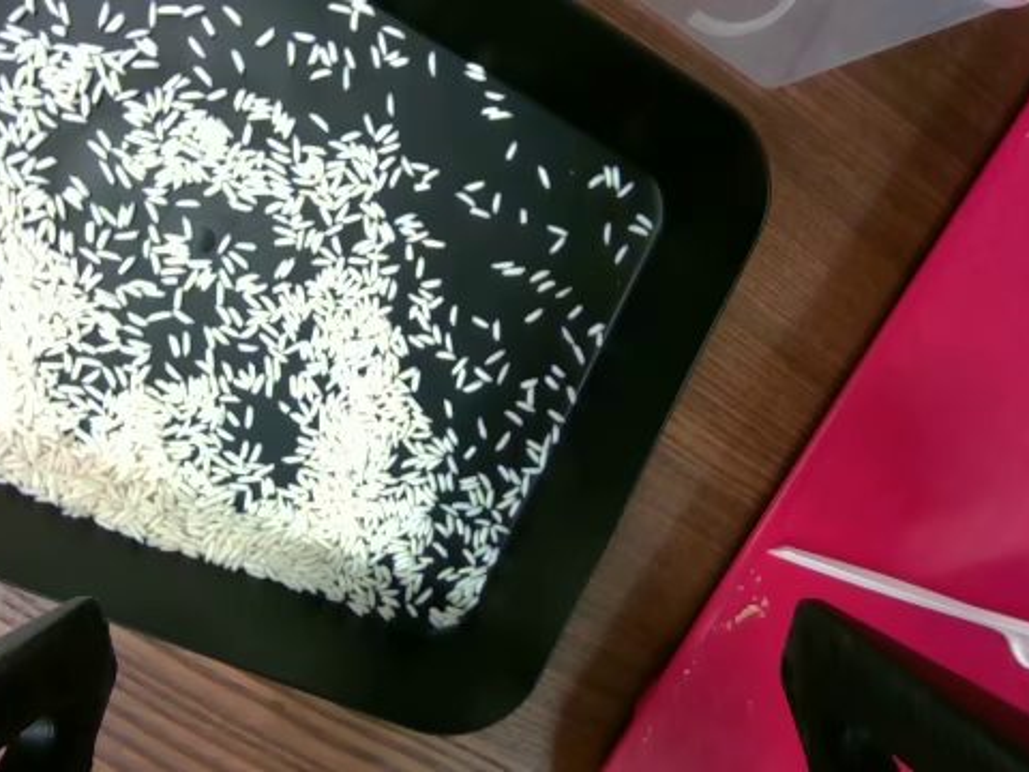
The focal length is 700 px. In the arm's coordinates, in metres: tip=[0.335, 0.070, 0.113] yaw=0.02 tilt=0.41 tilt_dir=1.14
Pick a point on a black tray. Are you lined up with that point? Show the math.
Black tray: pixel (440, 683)
Where the gripper would land: (377, 462)
Gap right in the image ≈ 0.017 m
Gap up in the image ≈ -0.063 m
Image right, in the arm's axes = (cos(yaw), sin(yaw)) = (cos(0.02), sin(0.02)) = (1.000, 0.020)
Image up, in the arm's axes = (-sin(yaw), cos(yaw)) = (-0.020, 1.000)
Move = gap right × image right + gap up × image up = 0.017 × (1.000, 0.020) + (-0.063) × (-0.020, 1.000) = (0.018, -0.063) m
Target = tip + move = (0.335, 0.070) + (0.018, -0.063) = (0.353, 0.007) m
Length of the move = √(0.018² + (-0.063)²) = 0.066 m
Lined up (within 0.02 m)? 0.066 ≥ 0.02, so no
